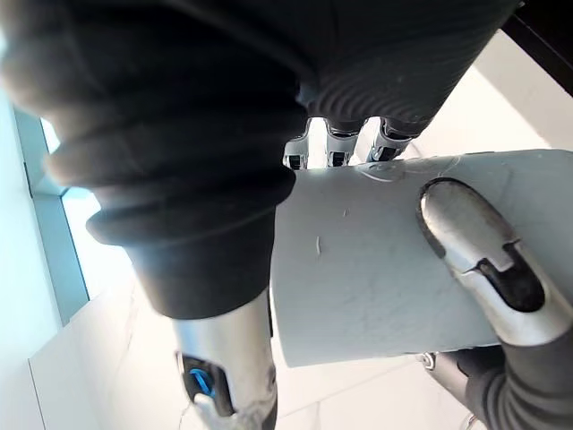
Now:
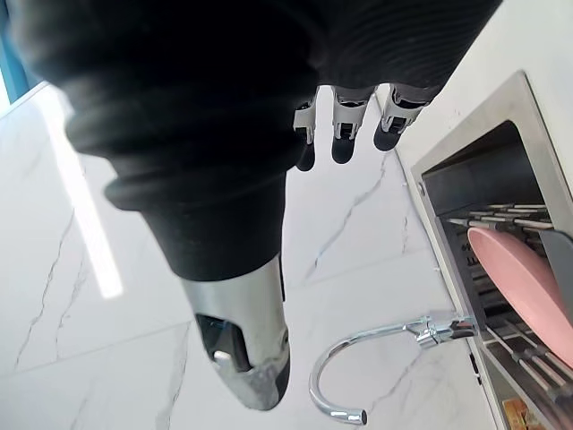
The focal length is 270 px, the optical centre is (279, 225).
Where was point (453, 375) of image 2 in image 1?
out of view
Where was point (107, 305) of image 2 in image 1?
hidden
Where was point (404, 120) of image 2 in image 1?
on the gripper
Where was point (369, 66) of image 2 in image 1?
on the gripper
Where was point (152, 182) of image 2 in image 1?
on the gripper
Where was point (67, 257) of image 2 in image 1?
hidden
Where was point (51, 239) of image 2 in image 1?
hidden
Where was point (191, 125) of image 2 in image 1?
on the gripper
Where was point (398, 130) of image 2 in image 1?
on the gripper
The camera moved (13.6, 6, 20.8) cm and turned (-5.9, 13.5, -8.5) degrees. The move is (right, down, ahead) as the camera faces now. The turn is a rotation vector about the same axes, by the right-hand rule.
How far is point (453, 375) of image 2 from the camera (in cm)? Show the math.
Same point in image 1: out of view, so can't triangulate
Depth: about 57.0 cm
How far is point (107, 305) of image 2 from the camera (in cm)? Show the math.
Same point in image 1: hidden, so can't triangulate
Depth: about 68.3 cm
